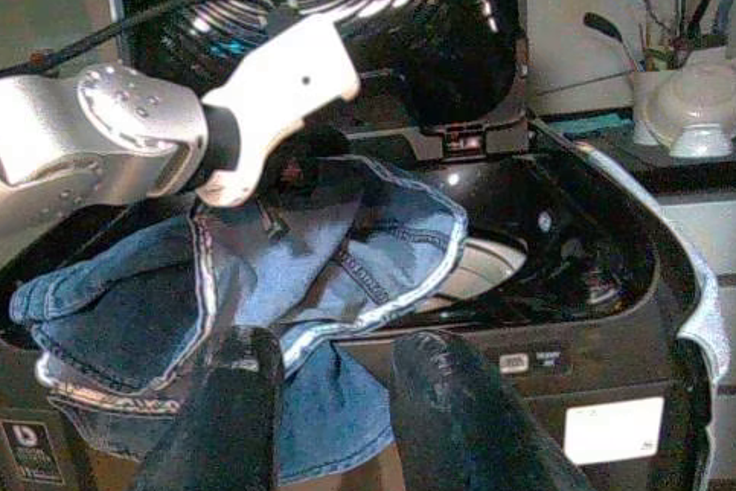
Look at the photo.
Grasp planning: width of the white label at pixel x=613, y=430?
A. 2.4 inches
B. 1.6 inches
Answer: A
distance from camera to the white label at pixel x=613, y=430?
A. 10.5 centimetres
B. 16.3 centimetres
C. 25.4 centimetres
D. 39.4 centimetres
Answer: D
